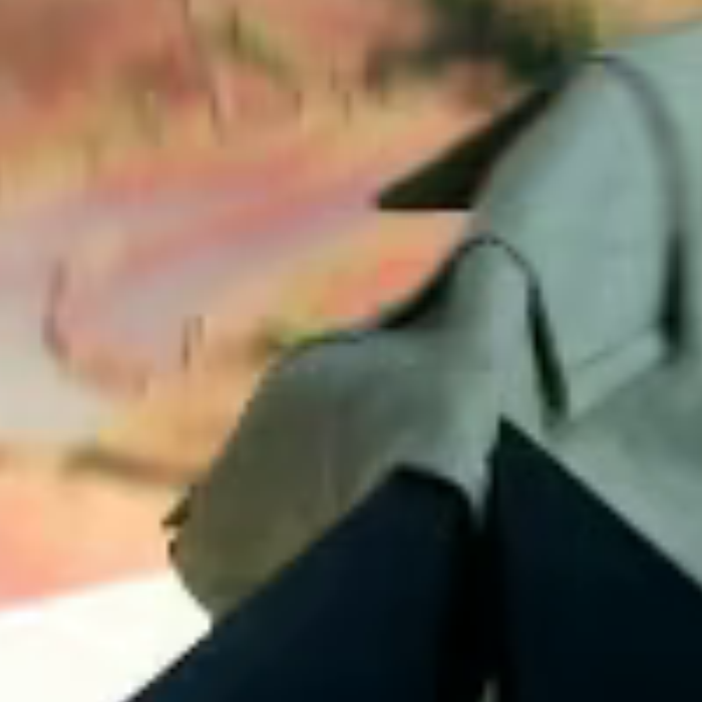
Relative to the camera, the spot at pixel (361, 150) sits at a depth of 0.799 meters.
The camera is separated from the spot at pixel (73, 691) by 0.637 meters.
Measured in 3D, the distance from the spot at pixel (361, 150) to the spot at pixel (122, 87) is 0.116 meters.
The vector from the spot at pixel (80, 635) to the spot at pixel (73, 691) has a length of 0.022 meters.
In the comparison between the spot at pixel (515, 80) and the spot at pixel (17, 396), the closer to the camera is the spot at pixel (17, 396).
